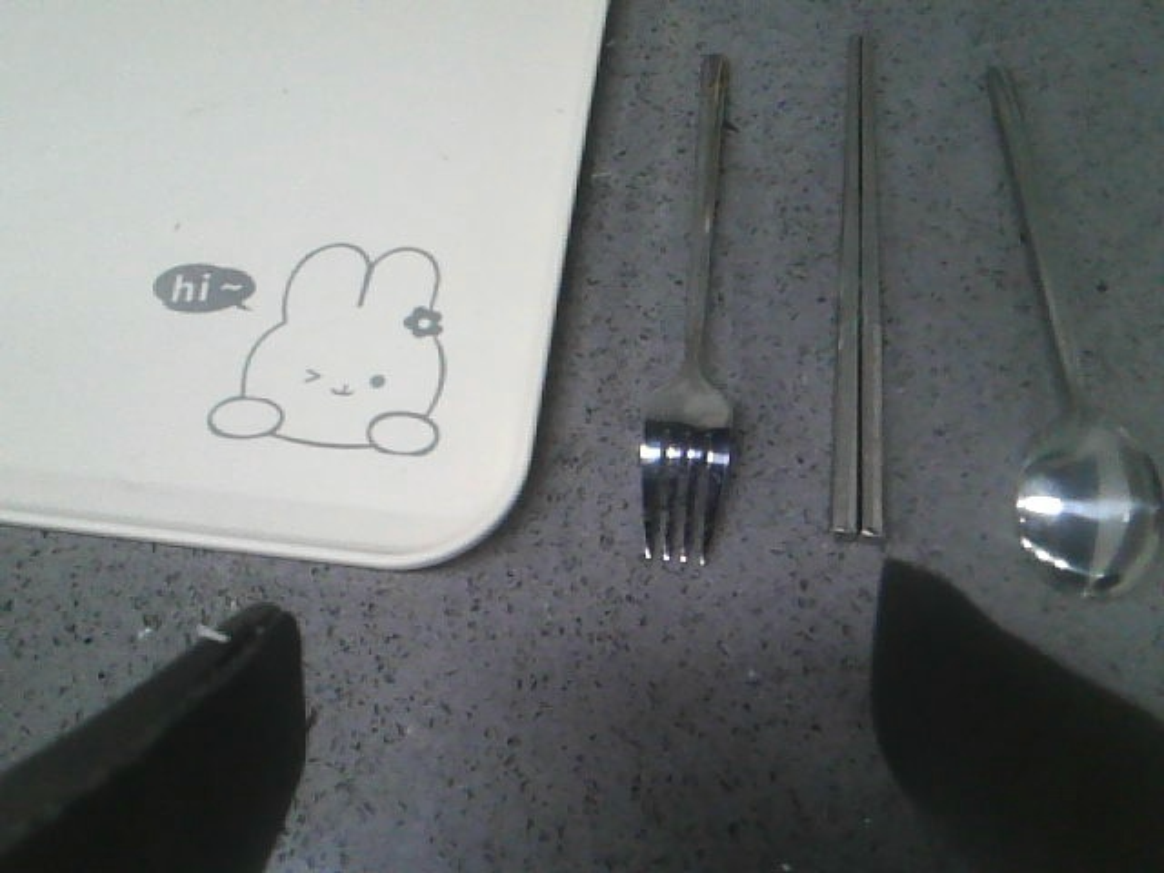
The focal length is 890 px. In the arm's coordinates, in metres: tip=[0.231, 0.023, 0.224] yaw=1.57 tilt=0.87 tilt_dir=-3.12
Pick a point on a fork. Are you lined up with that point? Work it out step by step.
Fork: at (684, 450)
Spot straight below the gripper: (617, 778)
Error right in the picture ≈ 0.022 m
Error up in the picture ≈ 0.084 m
Picture right, in the arm's axes = (cos(yaw), sin(yaw)) = (cos(1.57), sin(1.57)) = (0.001, 1.000)
Picture up, in the arm's axes = (-sin(yaw), cos(yaw)) = (-1.000, 0.001)
Move = error right * picture right + error up * picture up = 0.022 * (0.001, 1.000) + 0.084 * (-1.000, 0.001) = (-0.084, 0.022) m
New position = tip + move = (0.231, 0.023) + (-0.084, 0.022) = (0.147, 0.045) m
Length of the move = sqrt((-0.084)^2 + 0.022^2) = 0.087 m
Lined up (within 0.02 m)? 0.087 >= 0.02, so no
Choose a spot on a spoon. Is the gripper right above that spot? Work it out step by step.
Spoon: at (1088, 499)
Spot straight below the gripper: (617, 778)
Error right in the picture ≈ 0.128 m
Error up in the picture ≈ 0.067 m
Picture right, in the arm's axes = (cos(yaw), sin(yaw)) = (cos(1.57), sin(1.57)) = (0.001, 1.000)
Picture up, in the arm's axes = (-sin(yaw), cos(yaw)) = (-1.000, 0.001)
Move = error right * picture right + error up * picture up = 0.128 * (0.001, 1.000) + 0.067 * (-1.000, 0.001) = (-0.067, 0.128) m
New position = tip + move = (0.231, 0.023) + (-0.067, 0.128) = (0.164, 0.151) m
Length of the move = sqrt((-0.067)^2 + 0.128^2) = 0.144 m
Lined up (within 0.02 m)? 0.144 >= 0.02, so no
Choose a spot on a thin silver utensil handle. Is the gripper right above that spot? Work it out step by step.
Thin silver utensil handle: at (713, 71)
Spot straight below the gripper: (617, 778)
Error right in the picture ≈ 0.043 m
Error up in the picture ≈ 0.230 m
Picture right, in the arm's axes = (cos(yaw), sin(yaw)) = (cos(1.57), sin(1.57)) = (0.001, 1.000)
Picture up, in the arm's axes = (-sin(yaw), cos(yaw)) = (-1.000, 0.001)
Move = error right * picture right + error up * picture up = 0.043 * (0.001, 1.000) + 0.230 * (-1.000, 0.001) = (-0.230, 0.043) m
New position = tip + move = (0.231, 0.023) + (-0.230, 0.043) = (0.001, 0.066) m
Length of the move = sqrt((-0.230)^2 + 0.043^2) = 0.234 m
Lined up (within 0.02 m)? 0.234 >= 0.02, so no
